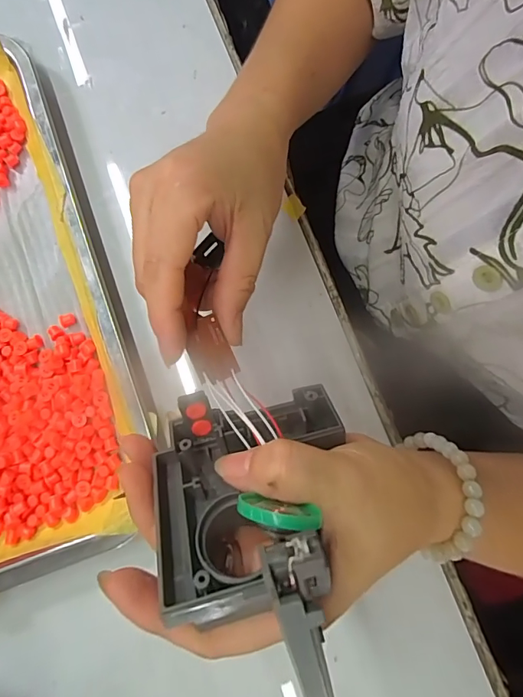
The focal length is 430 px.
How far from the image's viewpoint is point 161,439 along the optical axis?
262 mm

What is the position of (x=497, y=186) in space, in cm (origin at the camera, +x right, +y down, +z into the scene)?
(10.6, -7.6, 19.4)

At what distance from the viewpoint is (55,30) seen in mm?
268

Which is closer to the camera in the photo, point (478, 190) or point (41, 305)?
point (478, 190)

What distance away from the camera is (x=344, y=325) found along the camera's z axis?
290 millimetres

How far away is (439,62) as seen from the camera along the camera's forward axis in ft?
0.613

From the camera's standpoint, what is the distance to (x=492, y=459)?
26.3cm

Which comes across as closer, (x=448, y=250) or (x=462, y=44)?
(x=462, y=44)

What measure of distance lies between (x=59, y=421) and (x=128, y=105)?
22.2 centimetres

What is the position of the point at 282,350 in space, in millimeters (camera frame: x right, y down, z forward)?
(12, -2, 288)

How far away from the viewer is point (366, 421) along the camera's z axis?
0.280 metres

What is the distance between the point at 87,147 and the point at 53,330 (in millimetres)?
131

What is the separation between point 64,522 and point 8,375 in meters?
0.096

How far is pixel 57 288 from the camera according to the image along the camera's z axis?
268 millimetres

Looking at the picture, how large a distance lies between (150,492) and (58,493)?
0.392 ft

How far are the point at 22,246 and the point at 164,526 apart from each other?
20.8 cm

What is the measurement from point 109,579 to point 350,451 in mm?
100

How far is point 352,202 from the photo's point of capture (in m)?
0.338

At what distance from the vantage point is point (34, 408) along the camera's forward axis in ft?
0.868

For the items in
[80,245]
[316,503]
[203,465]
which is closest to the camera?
[316,503]

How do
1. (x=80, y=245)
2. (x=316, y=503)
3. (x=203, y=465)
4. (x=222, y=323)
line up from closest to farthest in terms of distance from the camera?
1. (x=316, y=503)
2. (x=222, y=323)
3. (x=203, y=465)
4. (x=80, y=245)

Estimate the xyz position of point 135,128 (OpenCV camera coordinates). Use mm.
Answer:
(-91, -160, 276)

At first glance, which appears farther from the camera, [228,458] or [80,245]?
[80,245]
